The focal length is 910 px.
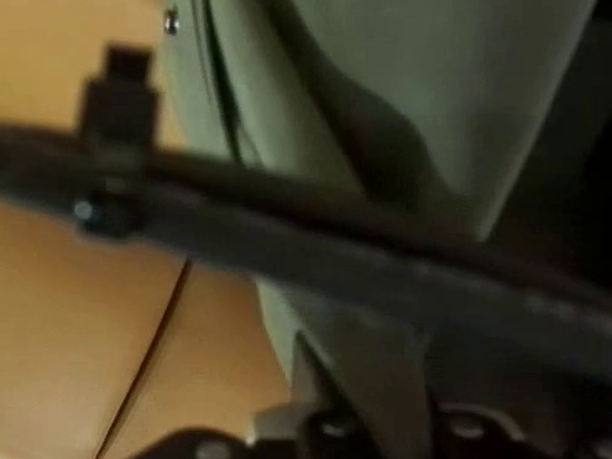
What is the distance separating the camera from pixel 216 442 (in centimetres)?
11.9

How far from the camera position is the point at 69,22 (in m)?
1.112

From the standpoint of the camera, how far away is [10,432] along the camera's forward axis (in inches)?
53.69

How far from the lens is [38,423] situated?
138.1 centimetres

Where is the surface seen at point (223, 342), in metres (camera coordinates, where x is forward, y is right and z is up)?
(1.527, -0.141, -0.191)

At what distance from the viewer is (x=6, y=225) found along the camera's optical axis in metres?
1.346

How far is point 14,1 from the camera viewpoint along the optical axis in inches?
43.31

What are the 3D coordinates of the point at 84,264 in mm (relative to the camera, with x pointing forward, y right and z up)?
(1414, -352, -54)

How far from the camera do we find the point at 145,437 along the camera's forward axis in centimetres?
145.6

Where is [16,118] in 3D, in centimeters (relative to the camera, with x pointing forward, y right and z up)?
(130.4, -42.3, 16.4)

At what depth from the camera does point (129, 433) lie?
4.744 feet

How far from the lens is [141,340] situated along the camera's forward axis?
1.454 metres
